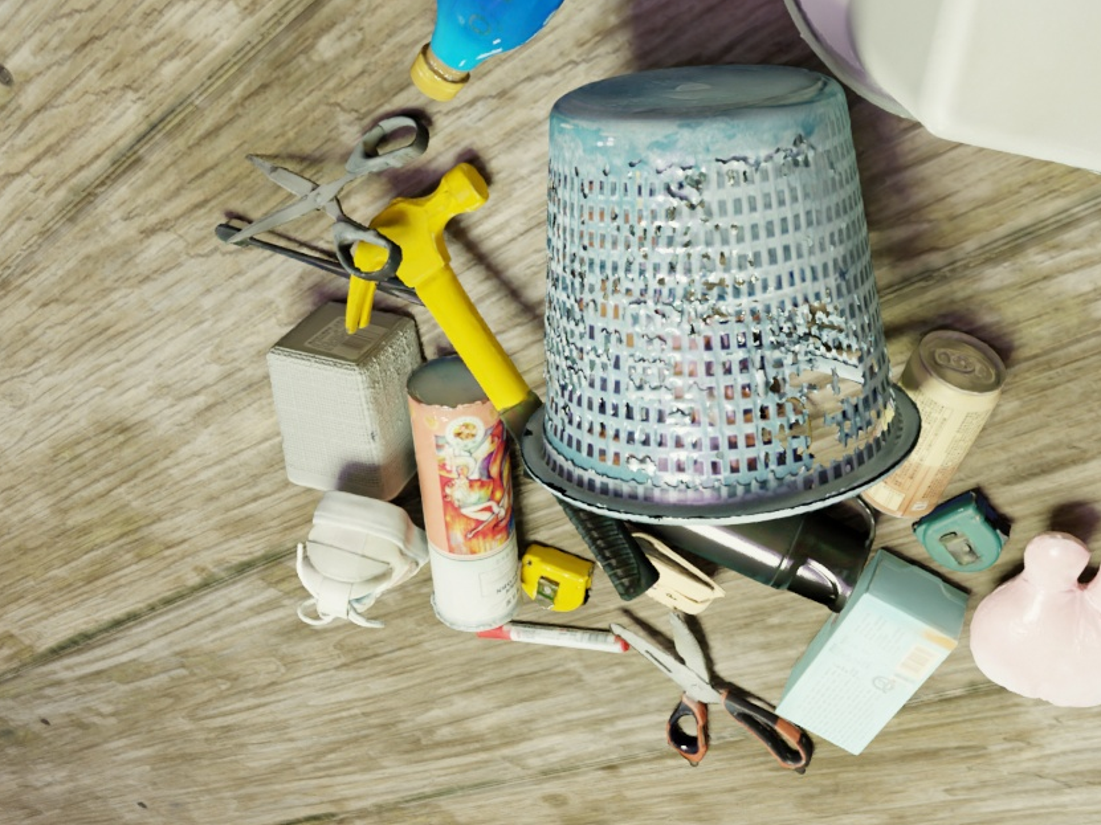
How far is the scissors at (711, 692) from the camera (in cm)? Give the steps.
Edge pixels: (612, 624), (808, 765)
True span across the line of sight ~ 20.4 cm
Apparent span = sqrt((808 - 612)**2 + (765 - 624)**2) = 241 px
Focal length ~ 1220 px
Distance from the camera = focal length * true span / apparent span = 1220 * 20.4 / 241 = 103.3 cm
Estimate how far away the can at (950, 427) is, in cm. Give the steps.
Edge pixels: (974, 336), (885, 513)
True span across the line of sight ~ 12.3 cm
Apparent span = sqrt((974 - 885)**2 + (513 - 336)**2) = 198 px
Distance from the camera = focal length * true span / apparent span = 1220 * 12.3 / 198 = 75.8 cm
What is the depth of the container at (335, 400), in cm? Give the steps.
Edge pixels: (341, 302), (341, 491)
True span across the line of sight ~ 13.7 cm
Apparent span = 491 - 302 = 189 px
Distance from the camera = focal length * true span / apparent span = 1220 * 13.7 / 189 = 88.4 cm
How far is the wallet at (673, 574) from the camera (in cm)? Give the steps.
Edge pixels: (632, 534), (721, 598)
True span across the line of sight ~ 8.2 cm
Apparent span = sqrt((721 - 632)**2 + (598 - 534)**2) = 110 px
Distance from the camera = focal length * true span / apparent span = 1220 * 8.2 / 110 = 90.9 cm
